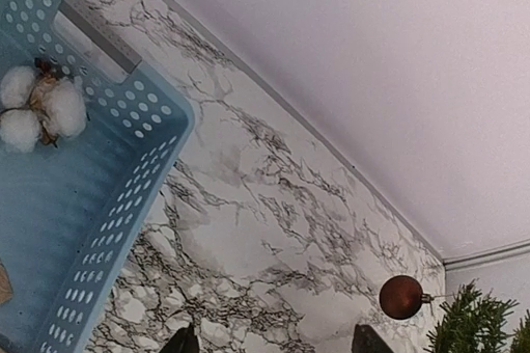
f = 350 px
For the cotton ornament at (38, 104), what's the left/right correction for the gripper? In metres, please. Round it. 0.19 metres left, more or less.
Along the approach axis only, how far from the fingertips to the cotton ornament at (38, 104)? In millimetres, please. 167 millimetres from the fingertips.
